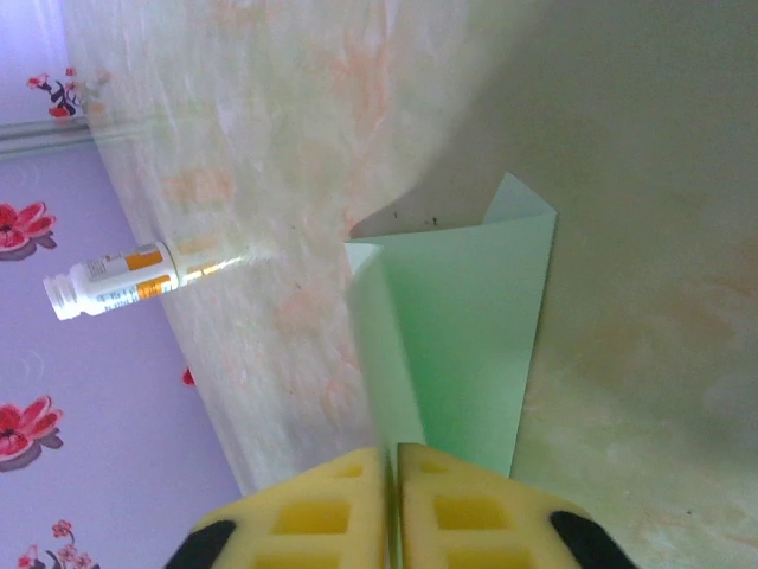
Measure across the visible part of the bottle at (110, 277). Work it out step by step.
Real size ≈ 4.8 cm
Edges: (104, 257), (119, 306)
Size in the image = √((119 - 104)² + (306 - 257)²) = 51 px
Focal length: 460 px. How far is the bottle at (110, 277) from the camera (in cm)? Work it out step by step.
Depth = focal length × real size / size in the image = 460 × 4.8 / 51 = 43.3 cm
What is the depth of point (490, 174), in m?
0.10
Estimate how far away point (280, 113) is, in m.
0.17
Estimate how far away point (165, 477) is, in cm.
64.5
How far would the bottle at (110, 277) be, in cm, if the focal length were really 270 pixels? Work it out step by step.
Depth = focal length × real size / size in the image = 270 × 4.8 / 51 = 25.4 cm
